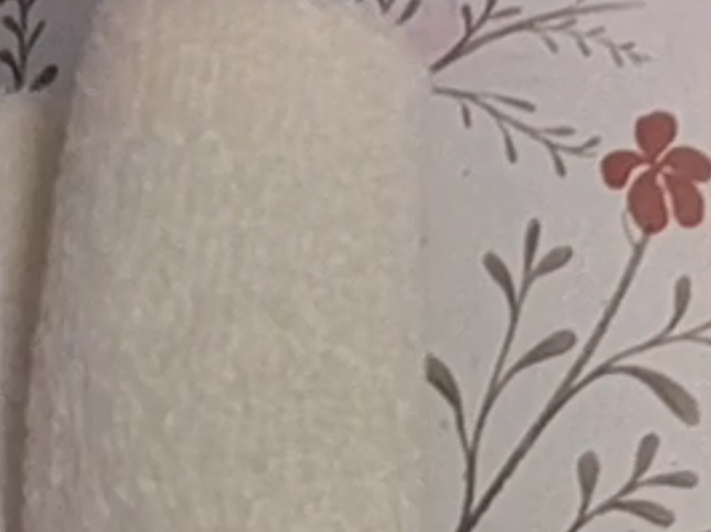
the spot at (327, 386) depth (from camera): 7.6 centimeters
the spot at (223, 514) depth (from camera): 7.2 centimeters
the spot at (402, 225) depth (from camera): 8.6 centimeters
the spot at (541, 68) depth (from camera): 13.5 centimeters
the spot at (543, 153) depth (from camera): 13.1 centimeters
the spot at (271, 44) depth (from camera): 8.3 centimeters
